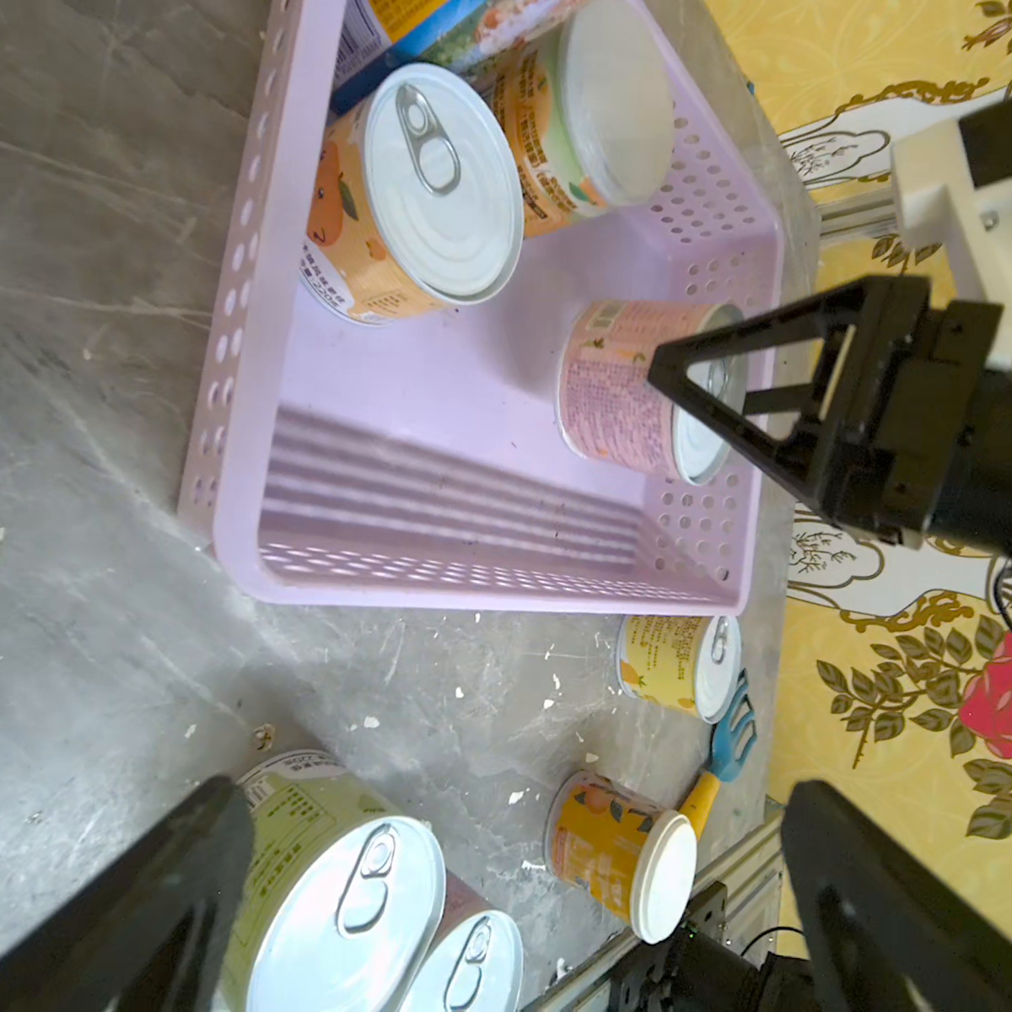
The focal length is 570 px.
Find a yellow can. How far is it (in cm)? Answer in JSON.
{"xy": [680, 655], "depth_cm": 38.4}
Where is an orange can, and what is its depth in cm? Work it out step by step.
Pixel: (618, 845)
Opposite edges: (548, 824), (692, 890)
Span in pixels = √((692 - 548)² + (890 - 824)²) = 158 px
True span ≈ 9.4 cm
Depth = focal length · true span / span in pixels = 570 · 9.4 / 158 = 33.9 cm
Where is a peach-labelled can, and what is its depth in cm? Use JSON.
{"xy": [624, 427], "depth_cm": 25.2}
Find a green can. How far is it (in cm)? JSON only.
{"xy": [337, 918], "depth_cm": 18.7}
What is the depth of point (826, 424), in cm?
17.2
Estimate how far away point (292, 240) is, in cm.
14.2
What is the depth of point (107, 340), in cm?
18.4
